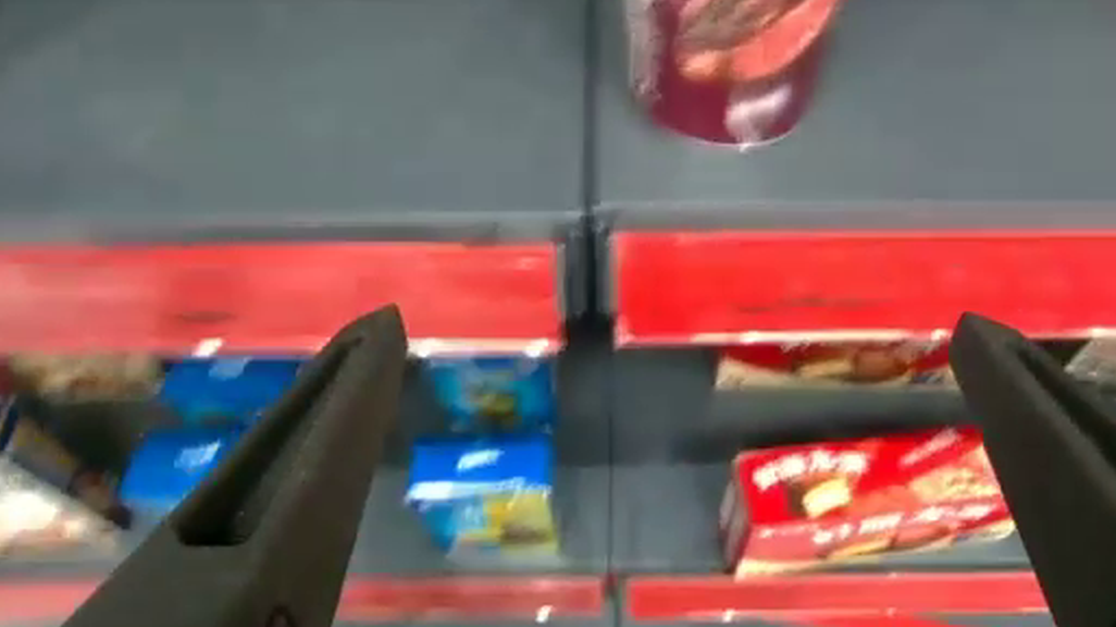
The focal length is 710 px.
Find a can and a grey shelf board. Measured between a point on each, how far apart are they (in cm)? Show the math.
Can: pixel (729, 20), depth ≈ 20.8 cm
Grey shelf board: pixel (196, 101), depth ≈ 27.1 cm
Difference across the image ≈ 19.6 cm
Depth difference = 27.1 - 20.8 = 6.3 cm
Total distance = √(difference across the image² + depth difference²) = √(19.6² + 6.3²) = 20.6 cm
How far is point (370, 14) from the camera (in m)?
0.298
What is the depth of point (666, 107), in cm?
24.2
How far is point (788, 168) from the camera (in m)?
0.247
